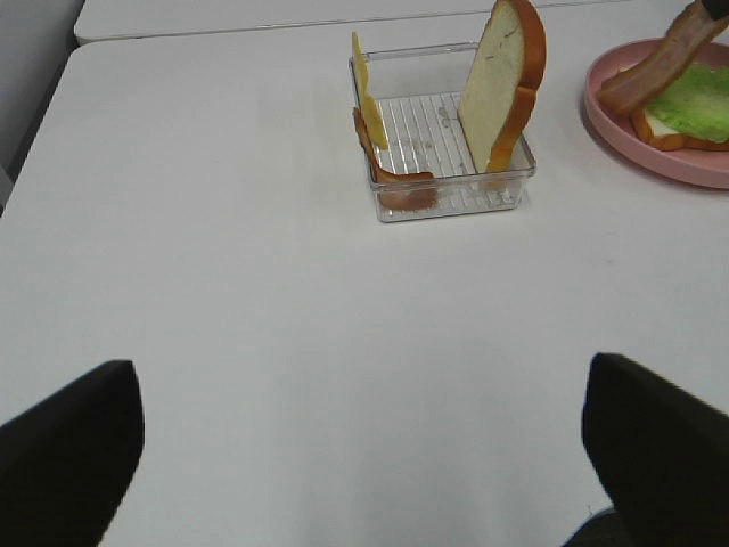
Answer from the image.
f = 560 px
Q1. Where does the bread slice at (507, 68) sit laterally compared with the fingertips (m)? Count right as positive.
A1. 0.120

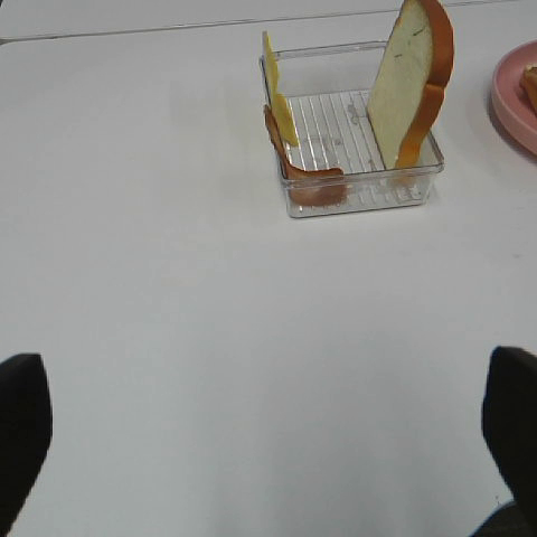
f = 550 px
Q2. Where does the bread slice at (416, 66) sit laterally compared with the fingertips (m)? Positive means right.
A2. 0.125

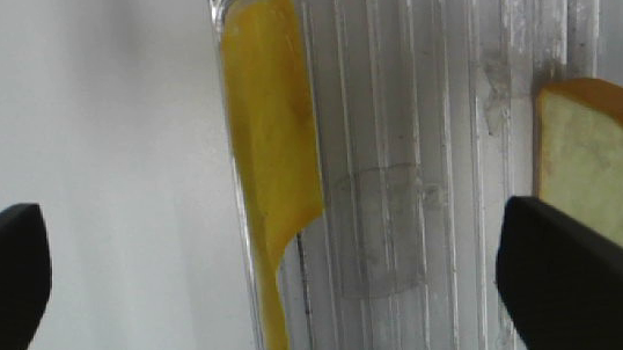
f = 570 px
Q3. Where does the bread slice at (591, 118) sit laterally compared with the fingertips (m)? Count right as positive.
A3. 0.097

